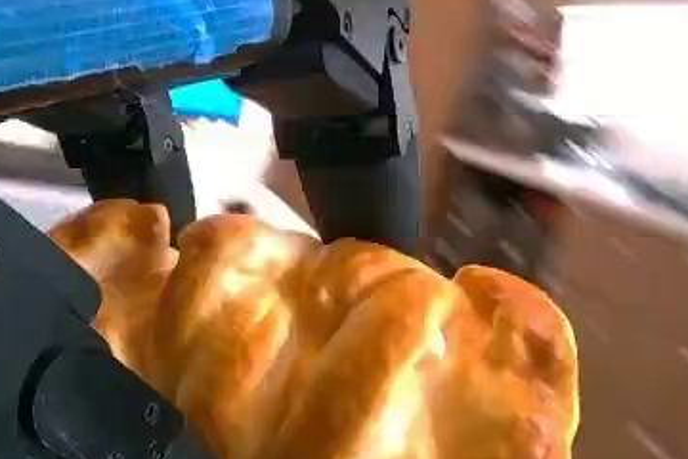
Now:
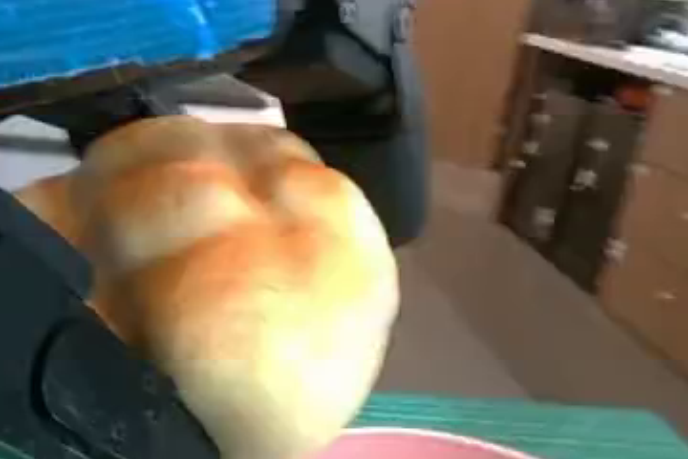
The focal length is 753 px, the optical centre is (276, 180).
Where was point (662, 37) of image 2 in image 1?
[570, 151]
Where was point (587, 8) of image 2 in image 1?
[501, 118]
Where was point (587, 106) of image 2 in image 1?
[500, 213]
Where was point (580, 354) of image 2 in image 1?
out of view
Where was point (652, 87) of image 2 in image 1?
[560, 199]
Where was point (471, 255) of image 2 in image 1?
hidden
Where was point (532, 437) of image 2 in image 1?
out of view
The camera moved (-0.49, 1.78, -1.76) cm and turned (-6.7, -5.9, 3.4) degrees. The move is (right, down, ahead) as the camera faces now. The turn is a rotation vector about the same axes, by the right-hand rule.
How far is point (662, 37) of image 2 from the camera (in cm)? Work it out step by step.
In image 1: (570, 151)
Lens distortion: small
Corrected for the turn = (570, 151) rotated by (6.7, 5.9, -3.4) degrees = (663, 37)
Disparity in x = 663 - 662 = 1 px, too small to triangulate
Depth ≈ 266.8 cm
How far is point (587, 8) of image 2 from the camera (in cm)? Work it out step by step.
In image 1: (501, 118)
Lens distortion: small
Corrected for the turn = (501, 118) rotated by (6.7, 5.9, -3.4) degrees = (586, 7)
Disparity in x = 586 - 587 = -1 px, too small to triangulate
Depth ≈ 287.0 cm
